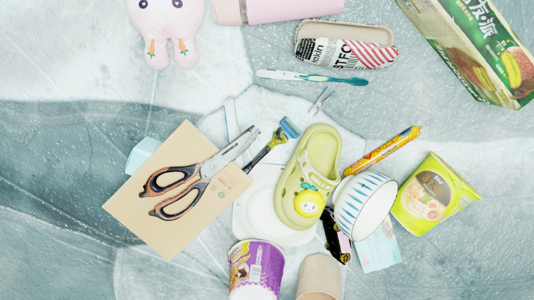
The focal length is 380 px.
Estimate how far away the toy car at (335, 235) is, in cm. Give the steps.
Edge pixels: (321, 213), (348, 263)
Physical size across the view ≈ 10.2 cm
Size in pixels = √((348 − 321)² + (263 − 213)²) = 57 px
Distance from the camera = focal length × physical size ÷ size in pixels = 380 × 10.2 ÷ 57 = 68.0 cm
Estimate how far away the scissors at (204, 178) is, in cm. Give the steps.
Edge pixels: (139, 193), (260, 132)
Physical size across the view ≈ 20.9 cm
Size in pixels = √((260 − 139)² + (193 − 132)²) = 136 px
Distance from the camera = focal length × physical size ÷ size in pixels = 380 × 20.9 ÷ 136 = 58.4 cm
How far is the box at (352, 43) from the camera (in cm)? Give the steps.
Edge pixels: (294, 40), (398, 50)
Physical size across the view ≈ 16.7 cm
Size in pixels = √((398 − 294)² + (50 − 40)²) = 104 px
Distance from the camera = focal length × physical size ÷ size in pixels = 380 × 16.7 ÷ 104 = 61.0 cm
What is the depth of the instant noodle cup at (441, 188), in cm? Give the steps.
Edge pixels: (457, 172), (405, 228)
Physical size across the view ≈ 13.3 cm
Size in pixels = √((457 − 405)² + (228 − 172)²) = 76 px
Distance from the camera = focal length × physical size ÷ size in pixels = 380 × 13.3 ÷ 76 = 66.5 cm
